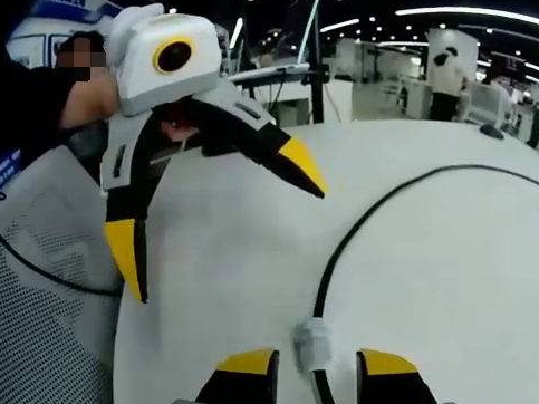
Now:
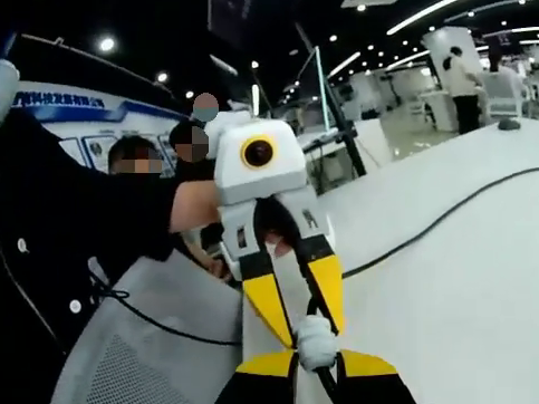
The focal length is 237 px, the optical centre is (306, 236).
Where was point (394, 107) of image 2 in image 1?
[370, 81]
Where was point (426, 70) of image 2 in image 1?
[417, 60]
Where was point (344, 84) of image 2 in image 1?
[329, 44]
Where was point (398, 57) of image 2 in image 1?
[395, 38]
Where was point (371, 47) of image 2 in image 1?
[372, 19]
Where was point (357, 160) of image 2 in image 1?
[318, 107]
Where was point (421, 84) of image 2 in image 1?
[405, 69]
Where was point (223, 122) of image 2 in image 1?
moved
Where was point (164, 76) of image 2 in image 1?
out of view
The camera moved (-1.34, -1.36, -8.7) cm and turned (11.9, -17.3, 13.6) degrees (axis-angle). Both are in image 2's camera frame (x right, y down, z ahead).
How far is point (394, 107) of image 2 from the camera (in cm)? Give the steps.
Match in image 1: (370, 81)
Lens distortion: too large to triangulate
Depth: about 407.4 cm
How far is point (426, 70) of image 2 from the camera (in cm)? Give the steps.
Match in image 1: (417, 60)
Lens distortion: too large to triangulate
Depth: about 347.4 cm
